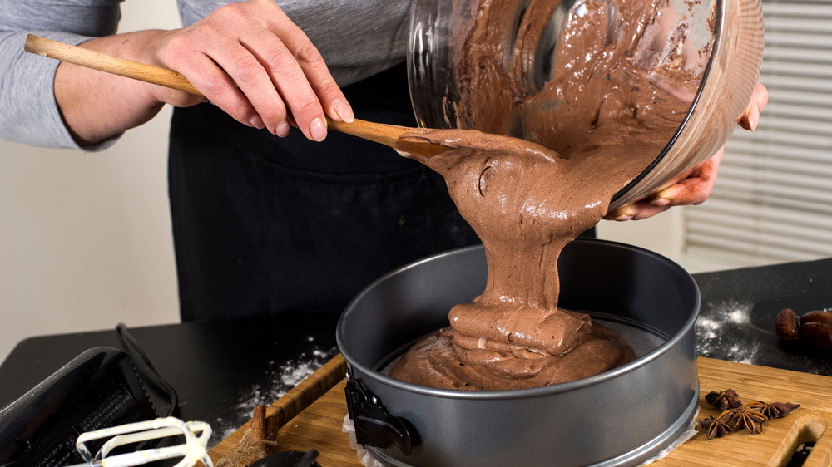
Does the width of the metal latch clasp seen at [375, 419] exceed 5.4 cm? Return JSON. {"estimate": false}
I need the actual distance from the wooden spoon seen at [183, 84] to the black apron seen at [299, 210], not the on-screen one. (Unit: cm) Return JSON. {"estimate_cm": 30}
